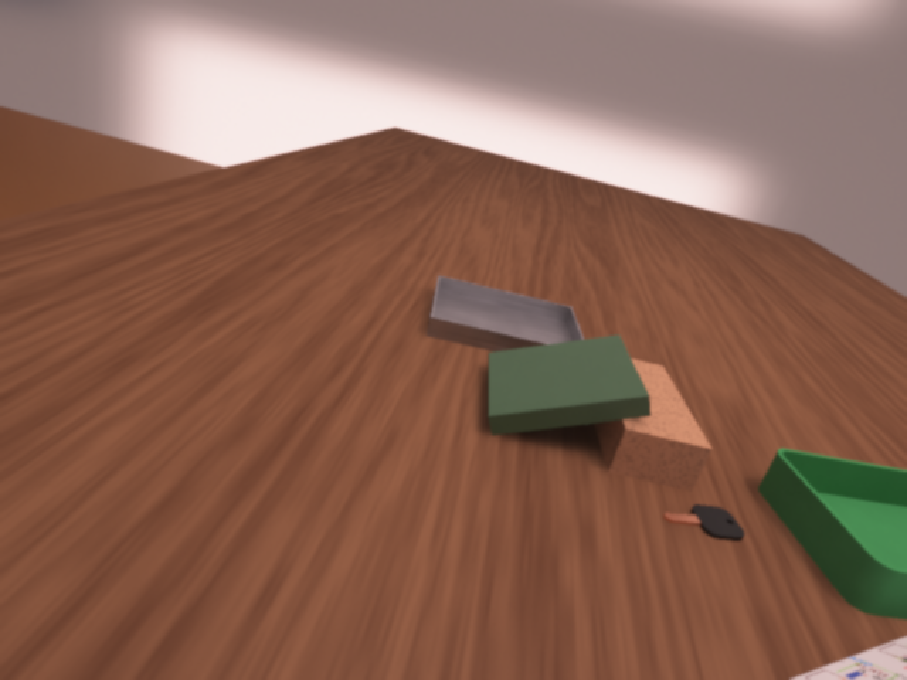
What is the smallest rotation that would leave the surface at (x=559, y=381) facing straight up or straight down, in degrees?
23

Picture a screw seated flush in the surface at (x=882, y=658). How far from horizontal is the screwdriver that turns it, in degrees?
61

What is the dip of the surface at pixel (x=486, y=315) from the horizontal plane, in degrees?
0

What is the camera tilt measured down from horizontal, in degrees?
23

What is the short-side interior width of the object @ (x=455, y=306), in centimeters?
10.4

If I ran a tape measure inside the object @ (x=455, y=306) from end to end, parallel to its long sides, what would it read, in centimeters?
12.7

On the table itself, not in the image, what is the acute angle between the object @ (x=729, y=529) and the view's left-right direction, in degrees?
7

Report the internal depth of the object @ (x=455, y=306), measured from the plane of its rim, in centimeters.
1.5

